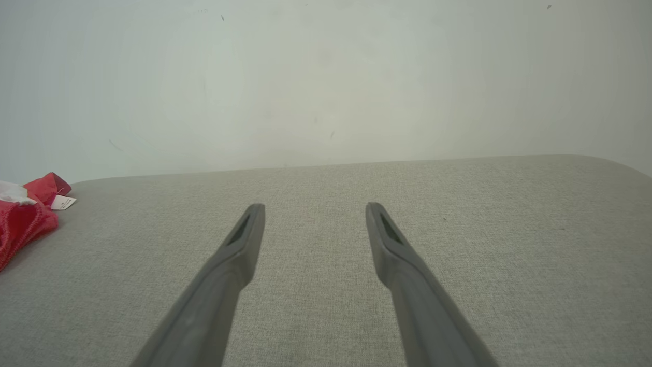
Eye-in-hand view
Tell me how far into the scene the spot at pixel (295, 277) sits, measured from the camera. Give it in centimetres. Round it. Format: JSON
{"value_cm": 20}

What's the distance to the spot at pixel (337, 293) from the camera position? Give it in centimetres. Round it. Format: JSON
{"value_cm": 19}

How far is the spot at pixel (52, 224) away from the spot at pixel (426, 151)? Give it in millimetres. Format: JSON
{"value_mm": 603}

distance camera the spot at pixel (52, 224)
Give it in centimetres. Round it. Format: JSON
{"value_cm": 30}

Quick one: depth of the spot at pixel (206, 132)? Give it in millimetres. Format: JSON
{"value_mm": 563}

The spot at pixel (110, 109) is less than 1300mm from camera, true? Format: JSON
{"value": true}

